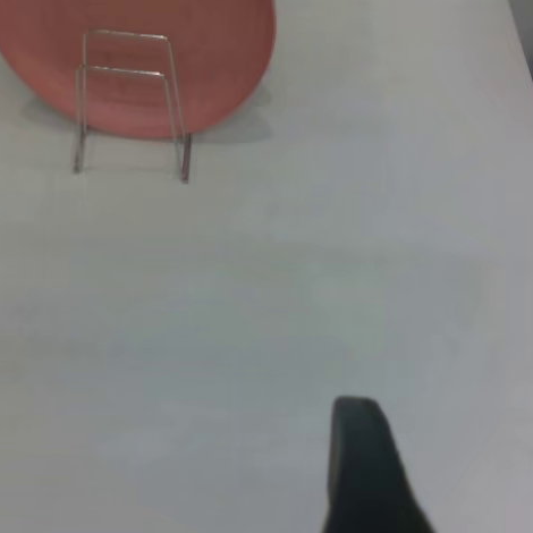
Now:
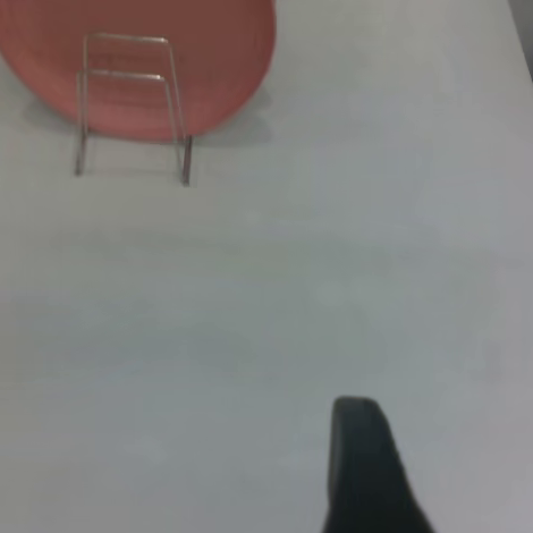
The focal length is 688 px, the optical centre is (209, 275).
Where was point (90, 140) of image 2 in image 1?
[88, 138]
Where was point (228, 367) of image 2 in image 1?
[227, 365]
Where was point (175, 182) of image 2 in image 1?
[174, 180]
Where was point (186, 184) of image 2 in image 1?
[185, 182]
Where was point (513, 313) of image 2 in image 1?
[513, 311]
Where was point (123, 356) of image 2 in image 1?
[121, 354]
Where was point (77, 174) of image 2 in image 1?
[76, 172]
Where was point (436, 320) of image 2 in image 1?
[435, 317]
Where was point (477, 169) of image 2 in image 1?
[477, 167]
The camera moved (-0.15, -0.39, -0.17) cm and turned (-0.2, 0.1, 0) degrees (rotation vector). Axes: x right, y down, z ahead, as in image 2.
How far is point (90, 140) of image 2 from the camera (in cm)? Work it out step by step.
Match in image 1: (88, 138)
Lens distortion: small
With the camera's turn undone = (88, 138) rotated by (0.2, -0.1, 0) degrees = (87, 135)
Shift in y = 135 - 140 = -5 px, too small to triangulate
Estimated depth ~ 56.6 cm
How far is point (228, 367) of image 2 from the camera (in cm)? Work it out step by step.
Match in image 1: (227, 365)
Lens distortion: small
With the camera's turn undone = (227, 365) rotated by (0.2, -0.1, 0) degrees = (226, 363)
Shift in y = 363 - 367 = -4 px, too small to triangulate
Estimated depth ~ 46.8 cm
